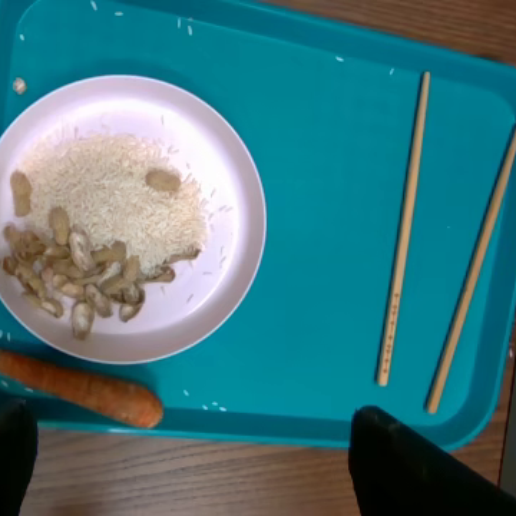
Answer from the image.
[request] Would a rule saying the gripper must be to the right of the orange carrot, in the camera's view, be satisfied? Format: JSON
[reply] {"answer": "yes"}
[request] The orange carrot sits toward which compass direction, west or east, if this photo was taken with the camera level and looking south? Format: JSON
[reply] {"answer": "east"}
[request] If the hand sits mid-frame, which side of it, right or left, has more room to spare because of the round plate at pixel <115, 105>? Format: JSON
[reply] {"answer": "right"}
